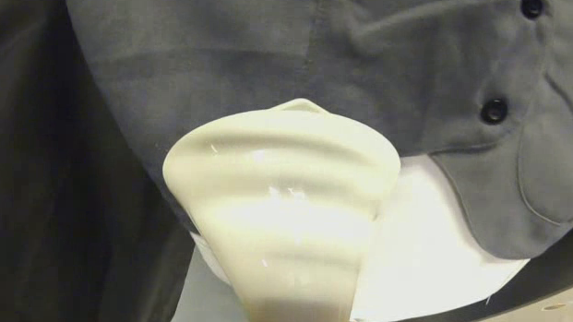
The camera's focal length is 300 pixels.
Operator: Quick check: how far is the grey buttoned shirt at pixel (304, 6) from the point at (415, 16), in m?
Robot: 0.048 m
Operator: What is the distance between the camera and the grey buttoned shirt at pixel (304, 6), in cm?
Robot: 11.6 cm
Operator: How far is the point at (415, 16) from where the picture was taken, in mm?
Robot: 109 mm
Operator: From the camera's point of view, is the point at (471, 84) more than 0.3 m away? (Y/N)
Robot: N
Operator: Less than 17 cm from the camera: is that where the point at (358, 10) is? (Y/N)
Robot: Y
